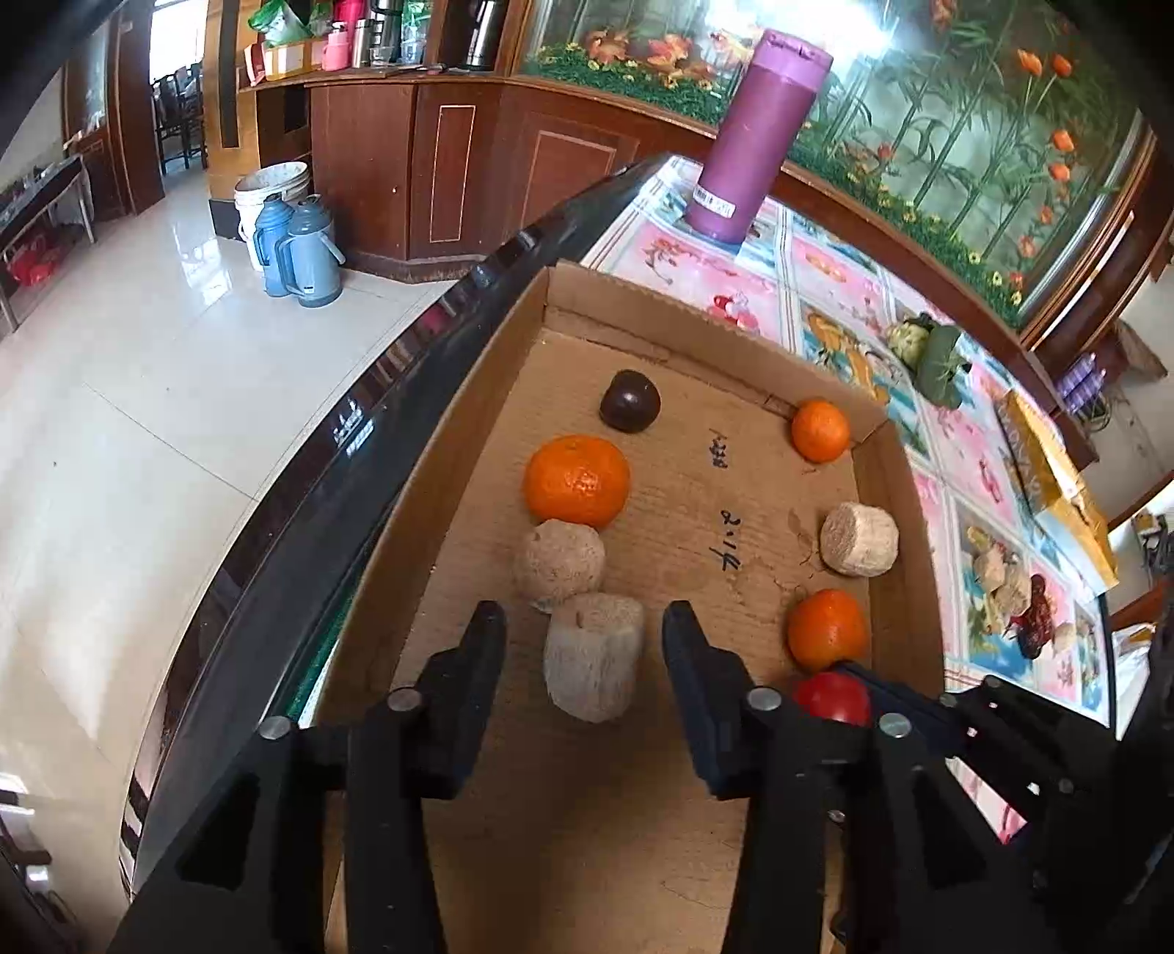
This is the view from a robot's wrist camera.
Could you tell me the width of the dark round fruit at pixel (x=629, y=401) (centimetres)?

2.5 centimetres.

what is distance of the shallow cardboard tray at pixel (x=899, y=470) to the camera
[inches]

7.6 inches.

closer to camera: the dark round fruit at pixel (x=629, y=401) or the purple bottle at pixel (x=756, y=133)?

The dark round fruit.

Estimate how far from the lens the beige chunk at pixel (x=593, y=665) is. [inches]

4.3 inches.

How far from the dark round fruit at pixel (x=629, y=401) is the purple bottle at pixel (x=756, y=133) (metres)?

0.292 metres.

